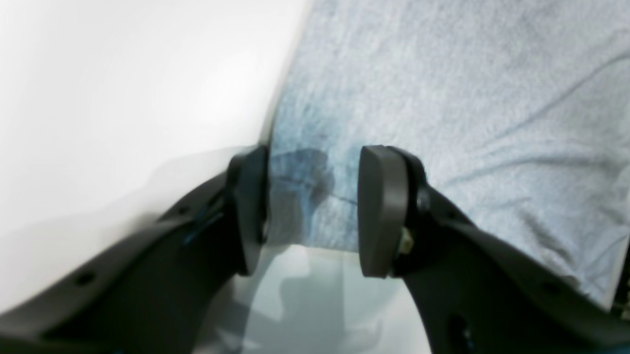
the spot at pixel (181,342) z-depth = 75 mm
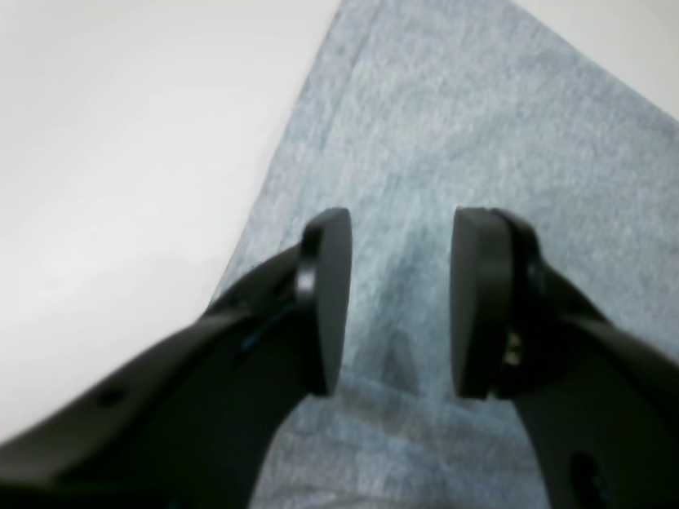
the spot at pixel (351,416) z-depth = 215 mm
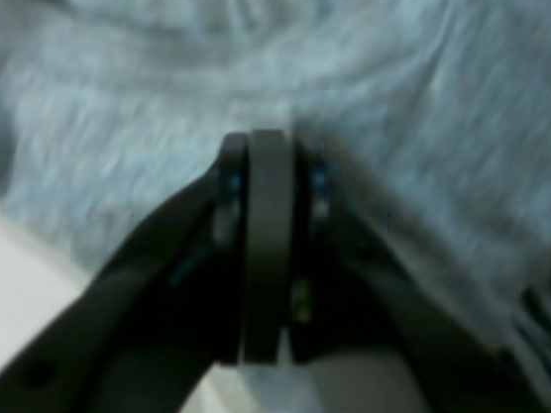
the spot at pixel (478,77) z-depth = 198 mm
